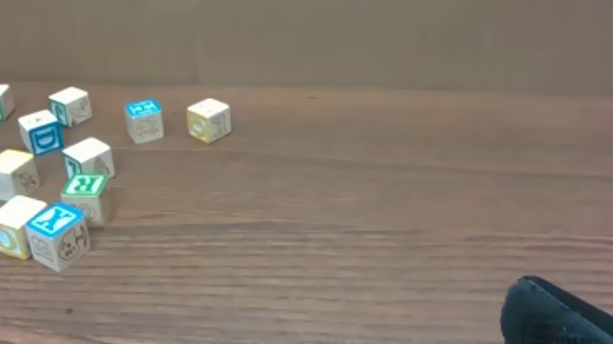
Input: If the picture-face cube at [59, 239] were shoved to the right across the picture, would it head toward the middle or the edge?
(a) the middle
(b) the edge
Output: (a)
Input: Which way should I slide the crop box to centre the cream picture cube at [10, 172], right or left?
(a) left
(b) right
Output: (a)
